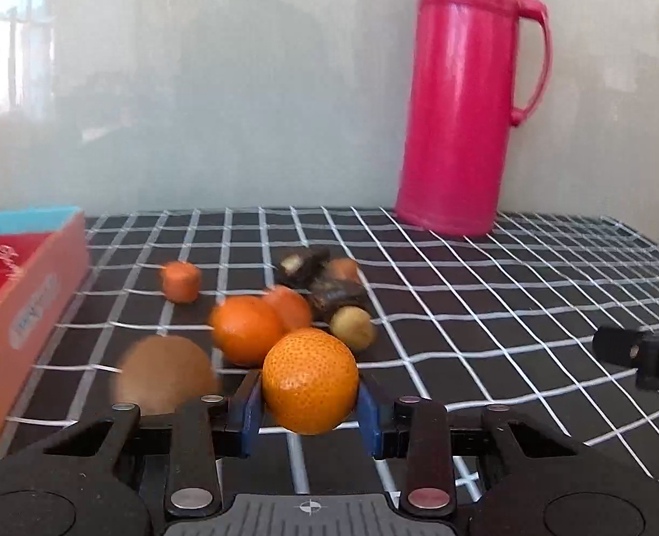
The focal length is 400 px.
please estimate depth for the spot at pixel (378, 23)

From where the picture was taken, the spot at pixel (378, 23) is about 0.456 metres away.

Please tell me the depth of the spot at pixel (450, 210) as seen from the camera.

Relative to the camera, the spot at pixel (450, 210) sits at a depth of 0.458 metres.

If I'm looking through this camera, how far away is the spot at pixel (588, 188)?

In camera coordinates, the spot at pixel (588, 188) has a depth of 0.625 metres.

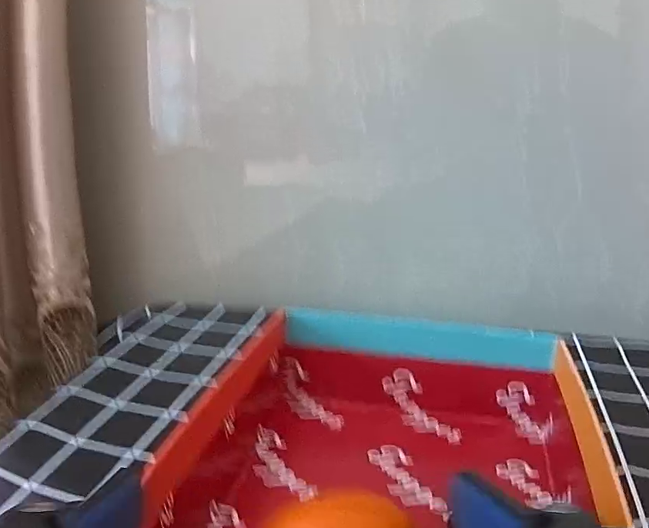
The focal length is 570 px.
please estimate depth for the spot at pixel (127, 85)

From where the picture was taken, the spot at pixel (127, 85) is about 0.540 metres away.

Please tell me the depth of the spot at pixel (493, 434) as seen from the camera.

Relative to the camera, the spot at pixel (493, 434) sits at a depth of 0.313 metres.

If I'm looking through this camera, how far away is the spot at pixel (495, 324)?

In camera coordinates, the spot at pixel (495, 324) has a depth of 0.518 metres.

